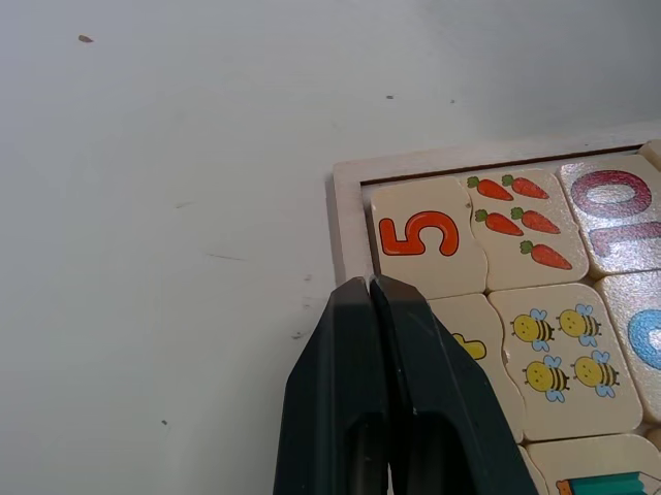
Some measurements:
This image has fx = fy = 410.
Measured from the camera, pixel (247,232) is 4.9 in away.
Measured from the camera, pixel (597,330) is 3.9 in away.
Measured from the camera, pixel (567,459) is 3.5 in away.
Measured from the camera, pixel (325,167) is 5.2 in away.
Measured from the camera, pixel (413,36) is 6.1 in away.
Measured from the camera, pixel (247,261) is 4.8 in away.
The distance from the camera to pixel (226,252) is 4.9 in.
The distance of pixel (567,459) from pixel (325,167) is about 4.0 in.
